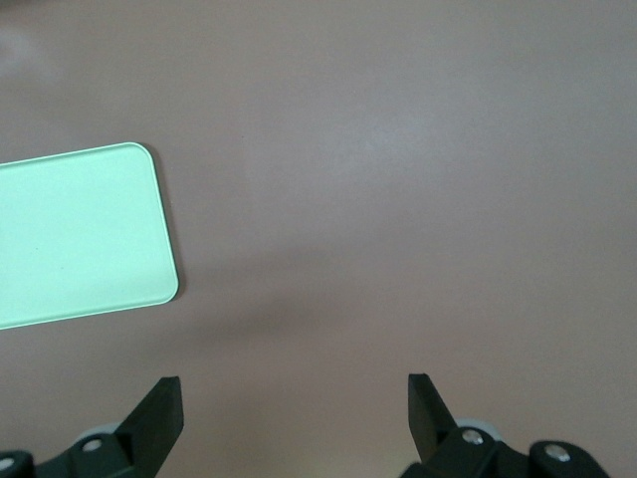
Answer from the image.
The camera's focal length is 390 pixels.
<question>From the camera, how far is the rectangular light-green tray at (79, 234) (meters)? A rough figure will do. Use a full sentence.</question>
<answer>The camera is separated from the rectangular light-green tray at (79, 234) by 0.63 m.</answer>
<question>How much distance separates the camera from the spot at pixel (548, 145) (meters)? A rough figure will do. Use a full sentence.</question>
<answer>From where the picture was taken, the spot at pixel (548, 145) is about 0.60 m away.</answer>
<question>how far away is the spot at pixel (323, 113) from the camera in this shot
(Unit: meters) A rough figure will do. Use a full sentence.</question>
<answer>The z-distance from the camera to the spot at pixel (323, 113) is 0.60 m.</answer>
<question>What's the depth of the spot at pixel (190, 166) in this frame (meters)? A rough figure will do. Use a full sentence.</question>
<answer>Along the camera's viewing axis, the spot at pixel (190, 166) is 0.61 m out.</answer>
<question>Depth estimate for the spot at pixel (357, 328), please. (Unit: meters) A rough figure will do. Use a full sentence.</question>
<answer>The spot at pixel (357, 328) is at a depth of 0.64 m.</answer>
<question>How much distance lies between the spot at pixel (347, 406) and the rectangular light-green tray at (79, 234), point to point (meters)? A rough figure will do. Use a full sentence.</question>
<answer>distance from the spot at pixel (347, 406) to the rectangular light-green tray at (79, 234) is roughly 0.53 m</answer>
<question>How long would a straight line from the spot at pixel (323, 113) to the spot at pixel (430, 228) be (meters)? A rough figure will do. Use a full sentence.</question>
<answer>From the spot at pixel (323, 113) to the spot at pixel (430, 228) it is 0.25 m.</answer>
